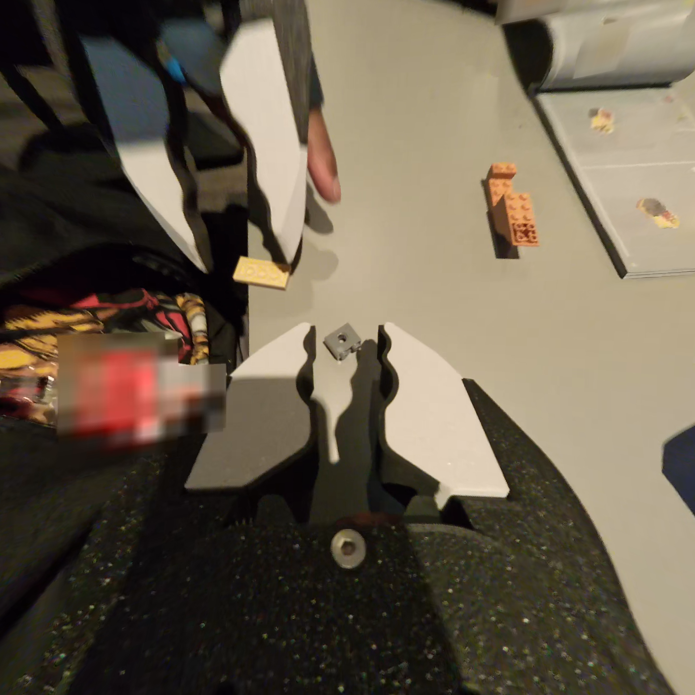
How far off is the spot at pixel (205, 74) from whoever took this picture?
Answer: The camera is 0.142 m from the spot at pixel (205, 74).
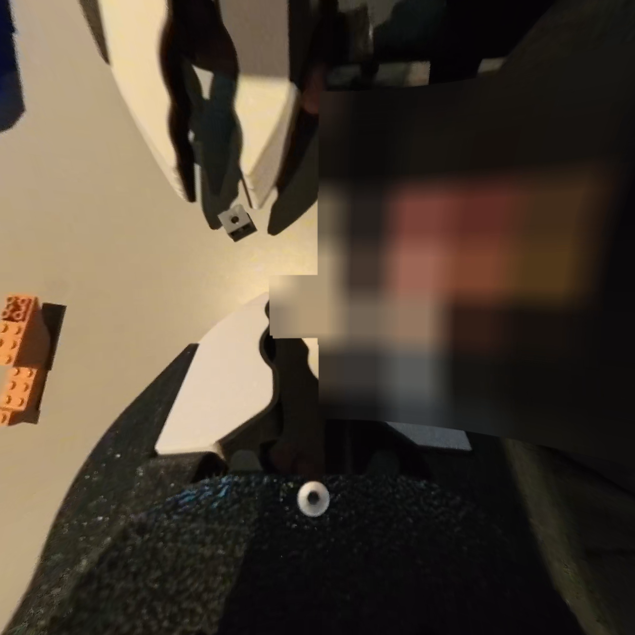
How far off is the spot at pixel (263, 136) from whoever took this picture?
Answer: The camera is 0.117 m from the spot at pixel (263, 136).
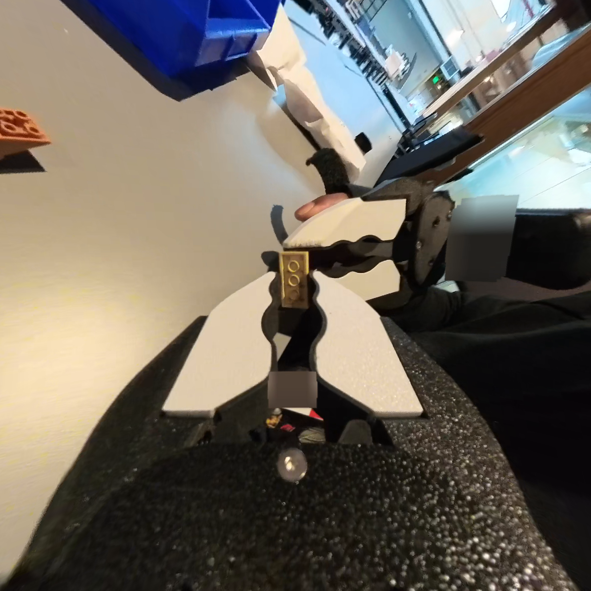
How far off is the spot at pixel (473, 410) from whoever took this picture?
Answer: The camera is 0.063 m from the spot at pixel (473, 410).
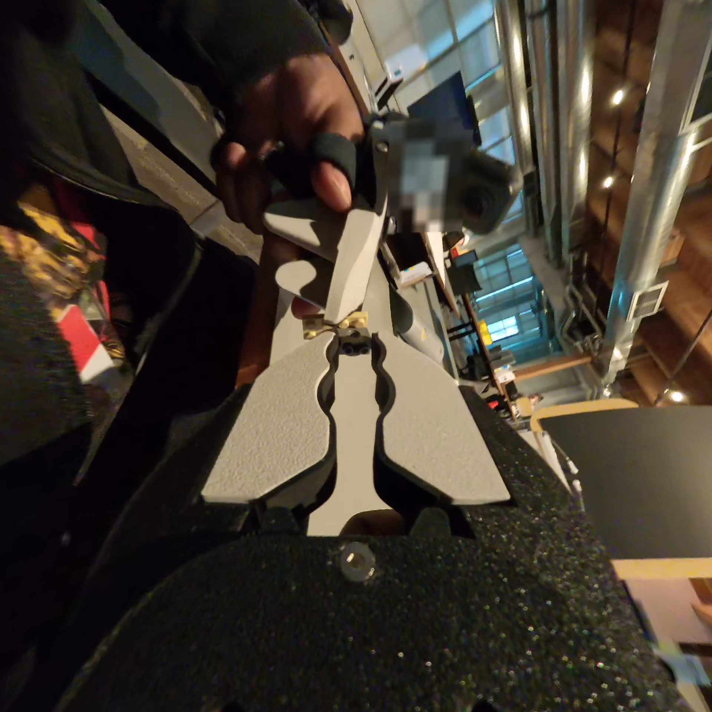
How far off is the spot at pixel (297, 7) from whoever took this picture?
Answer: The camera is 0.171 m from the spot at pixel (297, 7).
